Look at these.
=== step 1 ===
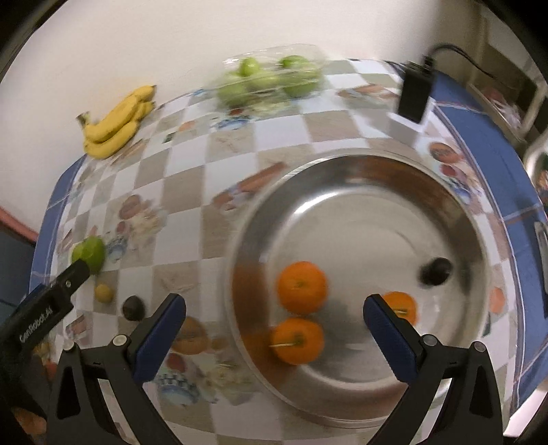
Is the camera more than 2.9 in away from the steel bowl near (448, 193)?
yes
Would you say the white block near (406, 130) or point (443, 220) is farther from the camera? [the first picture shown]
the white block near (406, 130)
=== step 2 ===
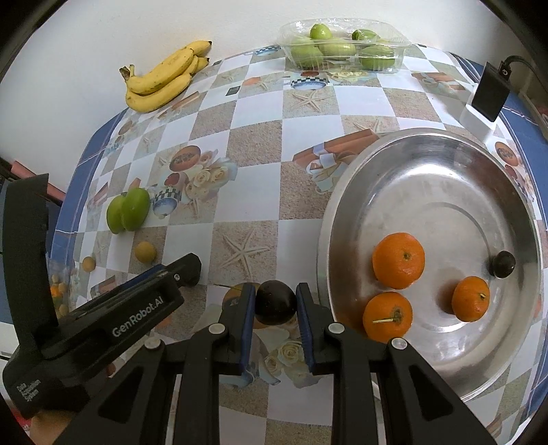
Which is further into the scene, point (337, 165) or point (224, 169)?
point (224, 169)
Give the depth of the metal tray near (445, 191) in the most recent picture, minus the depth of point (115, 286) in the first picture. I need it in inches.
-2.7 in
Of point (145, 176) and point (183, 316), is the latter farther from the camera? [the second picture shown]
no
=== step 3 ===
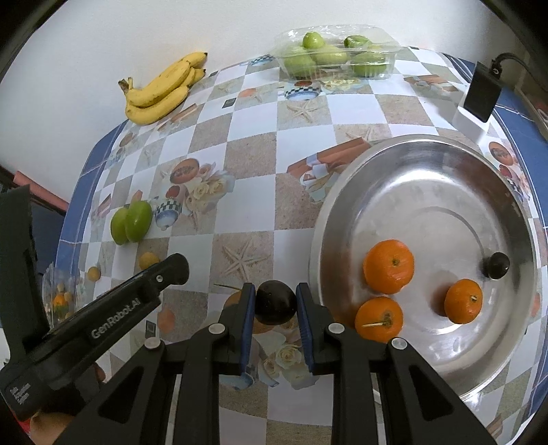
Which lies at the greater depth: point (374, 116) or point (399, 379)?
point (374, 116)
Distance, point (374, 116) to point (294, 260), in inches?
roughly 7.6 in
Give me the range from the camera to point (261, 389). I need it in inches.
roughly 6.1 in
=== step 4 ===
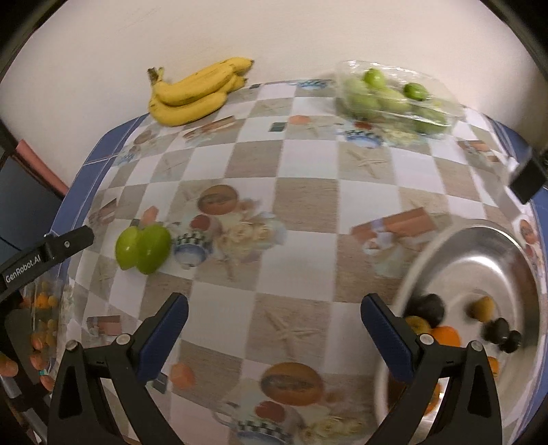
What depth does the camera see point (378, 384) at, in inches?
roughly 4.1 in
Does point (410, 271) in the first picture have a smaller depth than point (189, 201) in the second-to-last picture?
yes
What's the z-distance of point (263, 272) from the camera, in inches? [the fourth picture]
roughly 7.4 in
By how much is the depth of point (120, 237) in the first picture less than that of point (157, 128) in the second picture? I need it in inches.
2.3 in
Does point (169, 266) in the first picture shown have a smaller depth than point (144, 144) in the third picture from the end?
yes
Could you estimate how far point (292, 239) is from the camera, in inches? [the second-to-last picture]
roughly 7.4 in
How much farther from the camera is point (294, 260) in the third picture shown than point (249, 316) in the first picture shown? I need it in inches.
1.1 in
